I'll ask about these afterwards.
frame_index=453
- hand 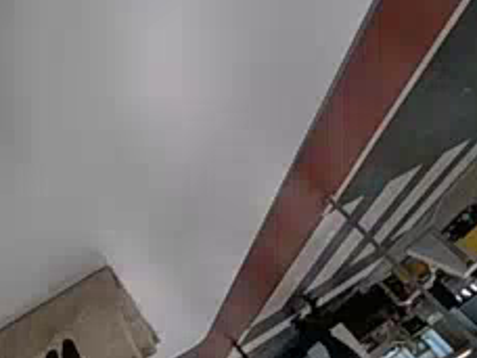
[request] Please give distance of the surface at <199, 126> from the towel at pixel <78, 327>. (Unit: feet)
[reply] 1.0
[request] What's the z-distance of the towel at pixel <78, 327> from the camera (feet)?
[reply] 1.8
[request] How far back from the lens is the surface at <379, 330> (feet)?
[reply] 30.9
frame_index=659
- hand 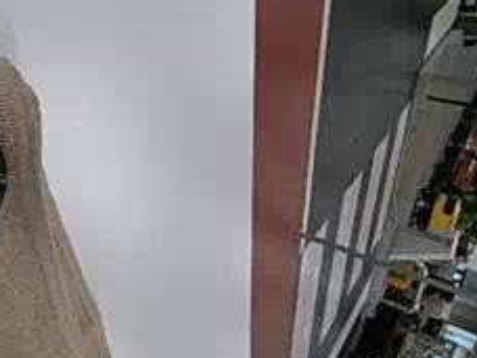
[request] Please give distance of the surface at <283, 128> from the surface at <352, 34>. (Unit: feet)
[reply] 3.8
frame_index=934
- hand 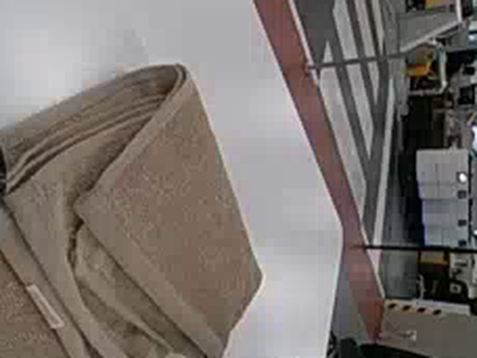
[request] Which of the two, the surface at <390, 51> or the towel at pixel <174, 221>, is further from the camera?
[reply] surface at <390, 51>
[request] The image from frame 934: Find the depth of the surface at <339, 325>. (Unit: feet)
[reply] 14.9
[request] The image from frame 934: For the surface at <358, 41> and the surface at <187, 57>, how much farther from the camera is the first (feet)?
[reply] 16.4
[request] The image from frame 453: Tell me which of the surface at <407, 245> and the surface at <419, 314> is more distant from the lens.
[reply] surface at <419, 314>
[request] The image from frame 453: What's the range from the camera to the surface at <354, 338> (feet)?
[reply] 28.2
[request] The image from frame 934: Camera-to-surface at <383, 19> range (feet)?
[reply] 22.8
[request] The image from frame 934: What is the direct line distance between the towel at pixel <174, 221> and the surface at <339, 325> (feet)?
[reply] 15.0
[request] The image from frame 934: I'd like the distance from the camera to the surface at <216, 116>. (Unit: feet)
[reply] 1.5
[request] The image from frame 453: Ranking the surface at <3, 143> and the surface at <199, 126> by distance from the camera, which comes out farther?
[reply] surface at <199, 126>
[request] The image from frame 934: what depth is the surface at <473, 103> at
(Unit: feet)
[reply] 31.5
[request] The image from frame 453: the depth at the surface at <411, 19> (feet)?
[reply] 8.3
